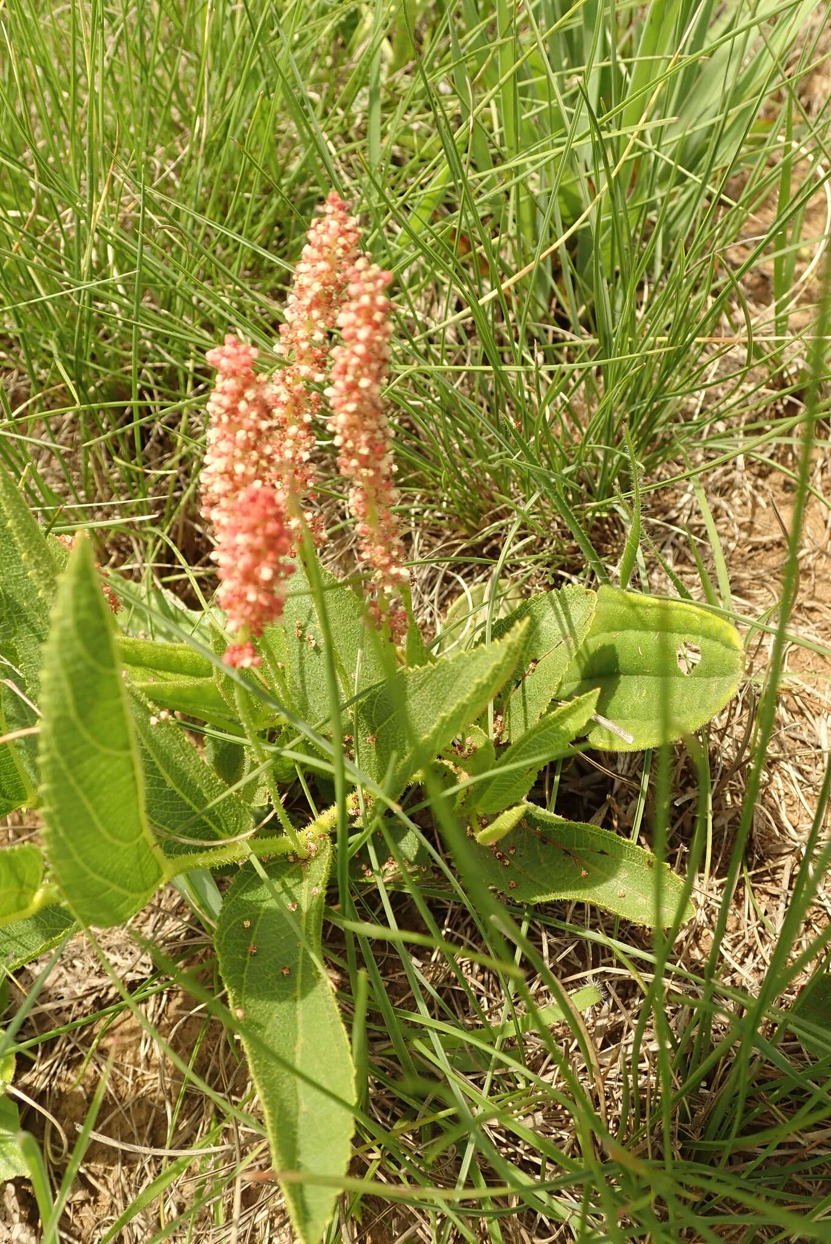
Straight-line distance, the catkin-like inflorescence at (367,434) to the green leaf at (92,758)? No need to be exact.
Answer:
about 8 cm
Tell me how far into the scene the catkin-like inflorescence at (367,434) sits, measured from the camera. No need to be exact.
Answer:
about 28 cm
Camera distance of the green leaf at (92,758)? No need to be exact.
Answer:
about 27 cm
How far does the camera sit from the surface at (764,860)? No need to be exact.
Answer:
about 38 cm
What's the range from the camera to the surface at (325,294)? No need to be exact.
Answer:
about 29 cm
